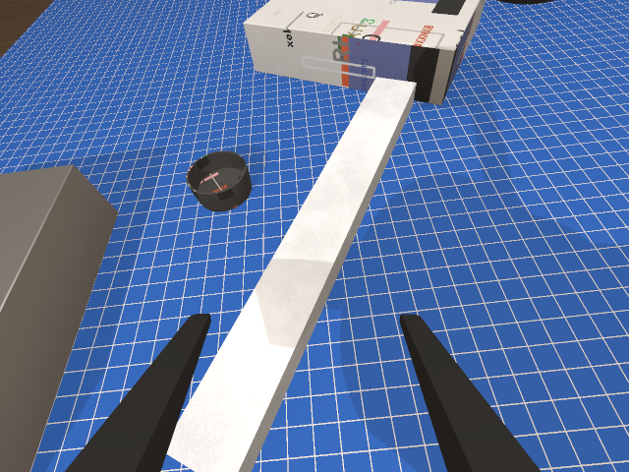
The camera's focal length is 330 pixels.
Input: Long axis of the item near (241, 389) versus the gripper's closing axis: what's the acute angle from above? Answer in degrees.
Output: 66
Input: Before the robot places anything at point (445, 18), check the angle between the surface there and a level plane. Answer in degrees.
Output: 0
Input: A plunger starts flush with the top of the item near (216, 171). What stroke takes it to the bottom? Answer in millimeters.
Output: 14
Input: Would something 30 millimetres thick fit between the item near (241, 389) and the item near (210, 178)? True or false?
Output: true
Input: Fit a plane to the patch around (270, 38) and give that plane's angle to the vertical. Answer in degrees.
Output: 0
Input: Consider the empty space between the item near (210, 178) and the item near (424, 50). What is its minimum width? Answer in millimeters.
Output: 118
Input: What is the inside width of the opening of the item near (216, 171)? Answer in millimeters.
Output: 37
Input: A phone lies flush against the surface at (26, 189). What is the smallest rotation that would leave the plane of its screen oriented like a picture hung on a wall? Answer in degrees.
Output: 90
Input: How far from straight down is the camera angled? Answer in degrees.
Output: 35
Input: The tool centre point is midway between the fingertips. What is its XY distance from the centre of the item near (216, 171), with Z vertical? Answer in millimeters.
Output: 124
